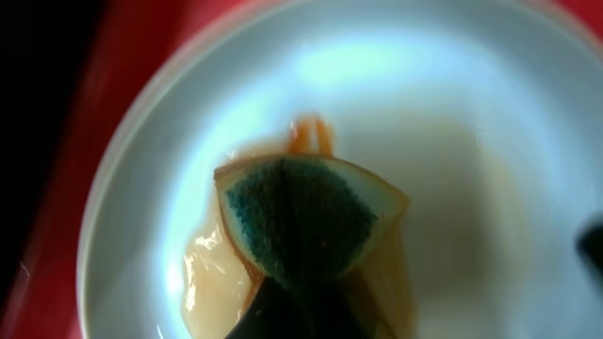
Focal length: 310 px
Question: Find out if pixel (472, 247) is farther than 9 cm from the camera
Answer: Yes.

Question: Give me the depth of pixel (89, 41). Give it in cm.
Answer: Around 8.9 cm.

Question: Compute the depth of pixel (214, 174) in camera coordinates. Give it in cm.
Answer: Maybe 9.8 cm.

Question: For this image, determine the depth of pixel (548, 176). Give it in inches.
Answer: Approximately 4.5 in.

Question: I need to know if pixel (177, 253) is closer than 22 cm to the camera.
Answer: Yes.

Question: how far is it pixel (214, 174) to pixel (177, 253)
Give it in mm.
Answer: Somewhere around 29 mm.

